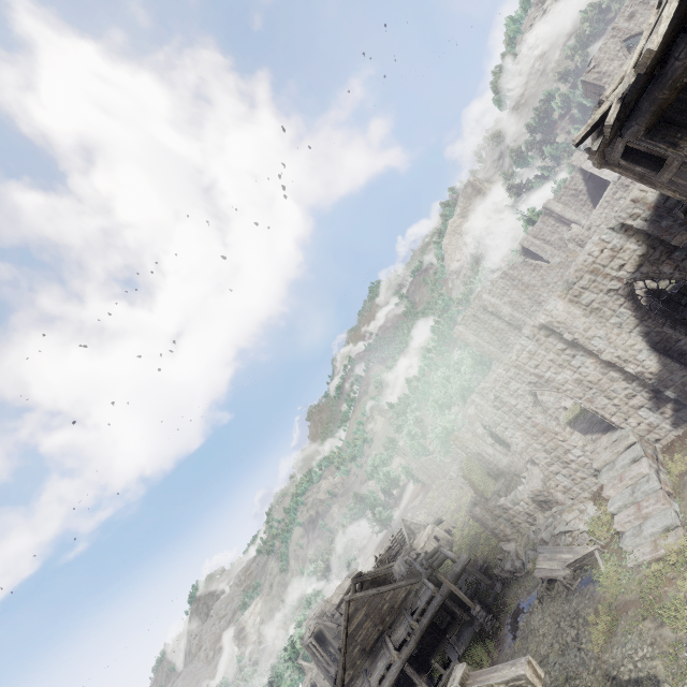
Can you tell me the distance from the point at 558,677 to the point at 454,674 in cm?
1283

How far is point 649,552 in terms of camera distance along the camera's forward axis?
12.6 meters

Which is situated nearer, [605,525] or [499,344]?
[605,525]

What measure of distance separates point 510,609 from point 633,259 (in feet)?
60.1

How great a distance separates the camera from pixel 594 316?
49.6 ft

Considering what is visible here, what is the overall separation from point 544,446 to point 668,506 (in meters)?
6.02

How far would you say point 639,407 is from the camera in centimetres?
1540

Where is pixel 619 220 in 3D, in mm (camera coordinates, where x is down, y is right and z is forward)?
(-4719, 10612, 13188)

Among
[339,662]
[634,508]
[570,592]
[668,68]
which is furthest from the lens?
[339,662]

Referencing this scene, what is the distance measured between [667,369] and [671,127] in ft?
34.2

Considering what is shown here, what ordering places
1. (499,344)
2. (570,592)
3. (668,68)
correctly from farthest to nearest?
(499,344), (570,592), (668,68)

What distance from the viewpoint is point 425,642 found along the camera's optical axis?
72.3ft

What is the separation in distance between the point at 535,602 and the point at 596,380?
1130 centimetres

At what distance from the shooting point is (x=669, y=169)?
8.71m

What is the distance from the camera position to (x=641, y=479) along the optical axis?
14383 mm

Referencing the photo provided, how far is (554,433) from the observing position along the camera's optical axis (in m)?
18.1

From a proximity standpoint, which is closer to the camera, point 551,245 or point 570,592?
point 570,592

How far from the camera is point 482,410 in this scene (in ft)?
101

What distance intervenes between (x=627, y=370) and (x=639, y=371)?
0.39 m

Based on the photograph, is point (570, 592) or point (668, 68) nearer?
point (668, 68)

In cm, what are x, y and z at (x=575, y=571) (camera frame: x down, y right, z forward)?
(1044, 1064, 1573)

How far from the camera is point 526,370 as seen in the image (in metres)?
17.8

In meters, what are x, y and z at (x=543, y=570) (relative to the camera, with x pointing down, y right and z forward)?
(10.98, 9.68, 16.61)
